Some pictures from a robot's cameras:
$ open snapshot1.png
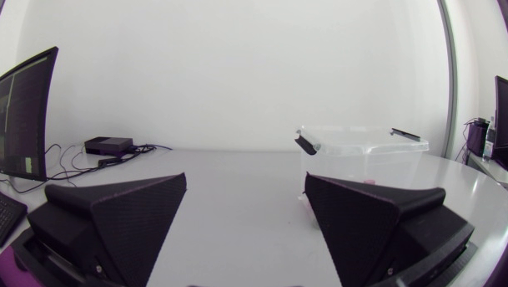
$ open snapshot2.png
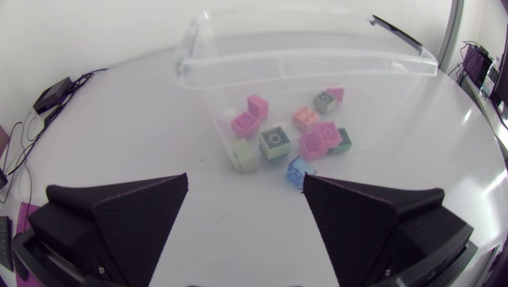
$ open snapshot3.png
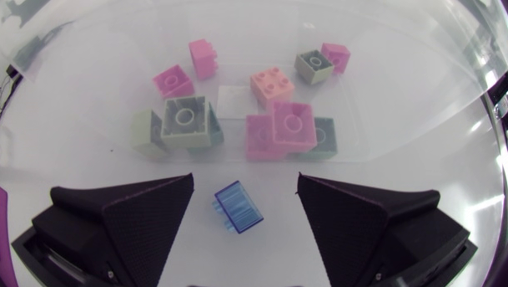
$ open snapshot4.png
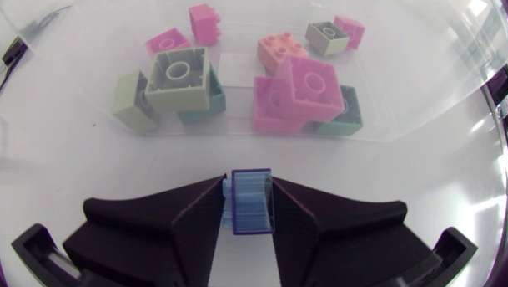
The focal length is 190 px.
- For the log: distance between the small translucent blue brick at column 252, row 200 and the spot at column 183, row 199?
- Looks like 1.6 in.
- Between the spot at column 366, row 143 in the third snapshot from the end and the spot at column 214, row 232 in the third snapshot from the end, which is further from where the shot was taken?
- Farther: the spot at column 366, row 143 in the third snapshot from the end
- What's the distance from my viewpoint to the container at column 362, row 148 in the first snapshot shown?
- It's 10.6 in away.
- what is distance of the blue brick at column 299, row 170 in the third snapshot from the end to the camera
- I'd say 8.8 in.
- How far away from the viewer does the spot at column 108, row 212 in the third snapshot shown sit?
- Its depth is about 1.6 in.
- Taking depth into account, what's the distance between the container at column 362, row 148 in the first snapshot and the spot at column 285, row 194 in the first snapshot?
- approx 10.1 in
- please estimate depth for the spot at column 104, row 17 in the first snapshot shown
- About 23.6 in from the camera.
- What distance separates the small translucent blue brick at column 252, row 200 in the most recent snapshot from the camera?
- Its depth is about 3.6 in.
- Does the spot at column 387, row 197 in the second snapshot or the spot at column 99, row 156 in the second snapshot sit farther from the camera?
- The spot at column 99, row 156 in the second snapshot, by depth.
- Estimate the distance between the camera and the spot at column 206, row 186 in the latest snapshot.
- About 3.2 in.
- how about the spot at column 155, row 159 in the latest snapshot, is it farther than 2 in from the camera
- Yes.
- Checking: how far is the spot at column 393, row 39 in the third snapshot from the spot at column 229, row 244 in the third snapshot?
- 18.2 in
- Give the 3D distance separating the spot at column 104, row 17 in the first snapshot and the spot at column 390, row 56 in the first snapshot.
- approx 61.1 in
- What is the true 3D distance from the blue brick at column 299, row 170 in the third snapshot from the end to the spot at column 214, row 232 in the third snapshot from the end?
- Around 5.0 in, point to point.
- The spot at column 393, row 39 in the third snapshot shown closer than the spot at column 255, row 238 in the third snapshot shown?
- No.
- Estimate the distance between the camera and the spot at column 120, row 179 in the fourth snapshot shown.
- About 4.3 in.
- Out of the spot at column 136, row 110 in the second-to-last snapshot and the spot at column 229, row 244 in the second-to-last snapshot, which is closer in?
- Going with the spot at column 229, row 244 in the second-to-last snapshot.
